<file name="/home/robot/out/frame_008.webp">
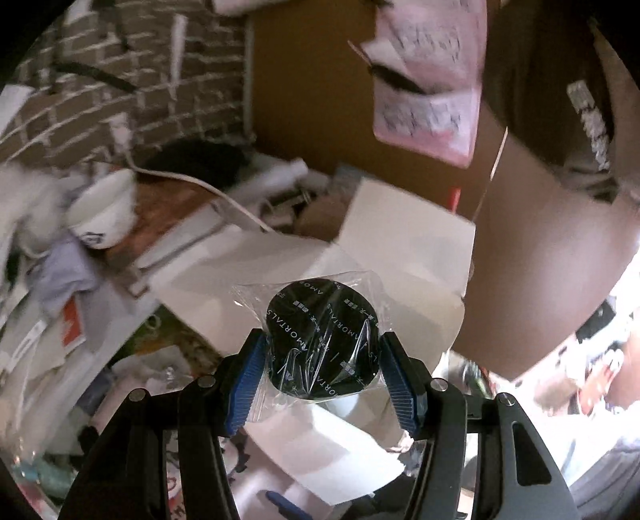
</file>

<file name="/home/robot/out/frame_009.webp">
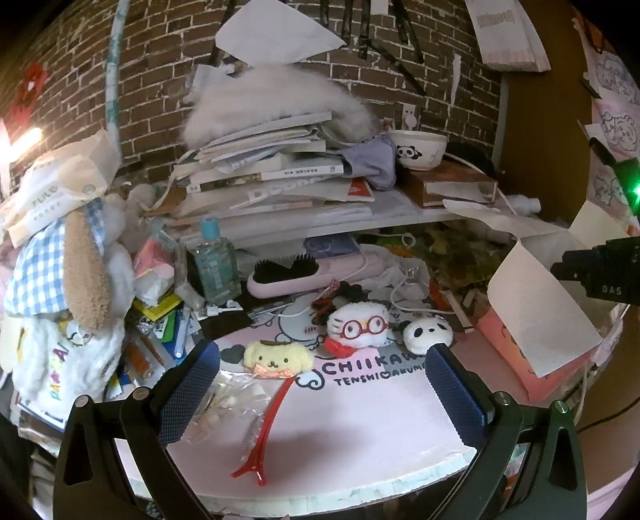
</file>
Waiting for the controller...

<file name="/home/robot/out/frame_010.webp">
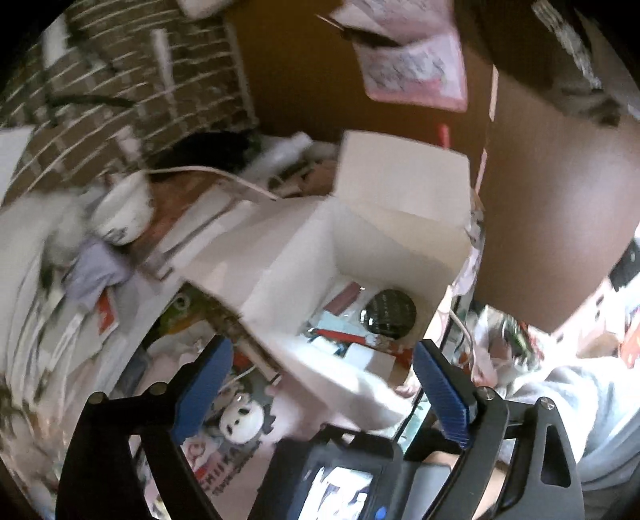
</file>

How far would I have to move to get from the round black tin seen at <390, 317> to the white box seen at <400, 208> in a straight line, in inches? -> 5.4 inches
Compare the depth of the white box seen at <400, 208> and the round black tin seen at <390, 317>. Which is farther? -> the round black tin
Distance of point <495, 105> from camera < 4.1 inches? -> no
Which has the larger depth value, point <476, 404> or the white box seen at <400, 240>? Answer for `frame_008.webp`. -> the white box seen at <400, 240>
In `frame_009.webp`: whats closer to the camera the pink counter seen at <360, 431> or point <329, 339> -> the pink counter seen at <360, 431>
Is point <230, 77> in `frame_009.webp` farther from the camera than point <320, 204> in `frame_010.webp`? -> yes
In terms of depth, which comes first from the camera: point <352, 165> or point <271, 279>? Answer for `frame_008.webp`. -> point <271, 279>
